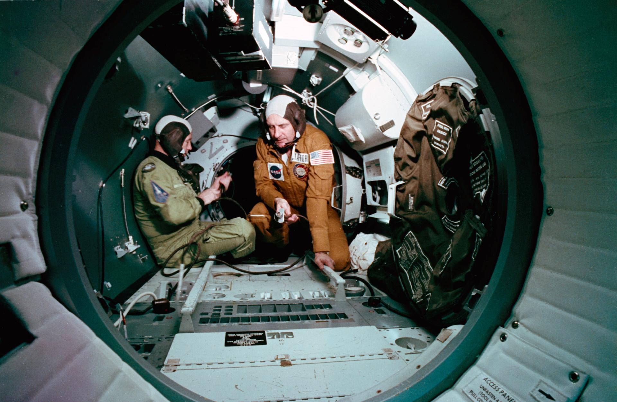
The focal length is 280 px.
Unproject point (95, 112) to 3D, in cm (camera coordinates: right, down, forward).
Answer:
(-133, -55, 173)

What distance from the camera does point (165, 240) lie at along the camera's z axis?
2.78 m

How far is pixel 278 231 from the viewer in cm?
352

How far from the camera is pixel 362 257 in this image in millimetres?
2812

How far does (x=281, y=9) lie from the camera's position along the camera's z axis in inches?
94.8

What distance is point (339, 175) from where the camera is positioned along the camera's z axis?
12.0ft

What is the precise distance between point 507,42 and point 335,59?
7.09ft

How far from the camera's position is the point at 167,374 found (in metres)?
1.21

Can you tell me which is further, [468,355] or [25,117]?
[468,355]

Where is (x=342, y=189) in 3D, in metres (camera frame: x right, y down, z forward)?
(0.43, -0.14, 3.56)

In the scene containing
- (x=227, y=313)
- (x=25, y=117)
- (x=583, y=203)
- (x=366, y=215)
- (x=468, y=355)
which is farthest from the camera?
(x=366, y=215)

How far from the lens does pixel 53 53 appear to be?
2.42 feet

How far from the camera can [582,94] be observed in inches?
31.8

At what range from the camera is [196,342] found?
1445 mm

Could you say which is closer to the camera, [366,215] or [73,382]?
[73,382]

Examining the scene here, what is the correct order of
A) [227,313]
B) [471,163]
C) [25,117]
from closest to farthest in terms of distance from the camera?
[25,117]
[471,163]
[227,313]

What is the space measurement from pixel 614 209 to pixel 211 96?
344cm

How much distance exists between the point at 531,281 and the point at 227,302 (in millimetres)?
1698

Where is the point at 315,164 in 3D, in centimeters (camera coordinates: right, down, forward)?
(8, -43, 326)

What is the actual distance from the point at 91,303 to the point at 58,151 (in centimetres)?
48

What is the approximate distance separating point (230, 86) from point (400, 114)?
1.98 m

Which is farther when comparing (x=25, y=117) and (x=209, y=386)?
(x=209, y=386)

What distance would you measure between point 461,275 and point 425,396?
61 cm
